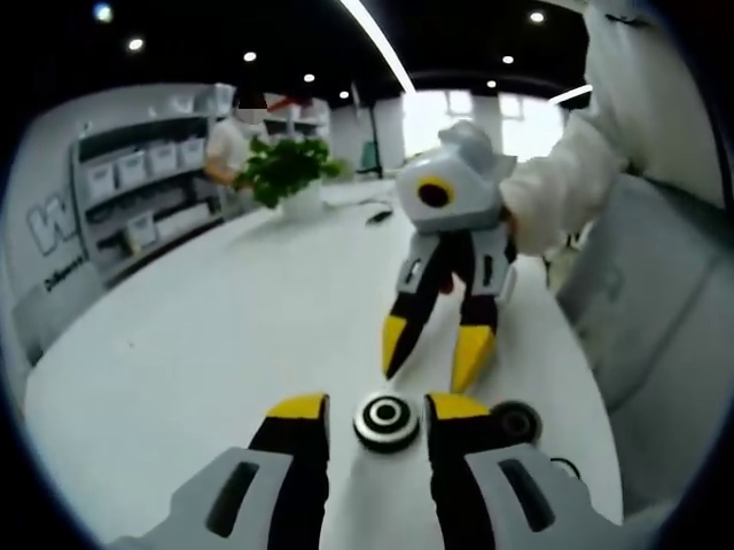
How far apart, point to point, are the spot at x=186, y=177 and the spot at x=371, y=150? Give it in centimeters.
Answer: 195.0 centimeters
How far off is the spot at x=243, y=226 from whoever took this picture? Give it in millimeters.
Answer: 871 millimeters
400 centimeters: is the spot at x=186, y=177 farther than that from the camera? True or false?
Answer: false
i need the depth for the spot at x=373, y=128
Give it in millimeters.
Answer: 1824 millimeters
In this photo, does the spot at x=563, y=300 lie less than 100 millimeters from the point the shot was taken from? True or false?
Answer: false
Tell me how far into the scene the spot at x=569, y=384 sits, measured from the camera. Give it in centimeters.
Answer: 14.3 centimeters
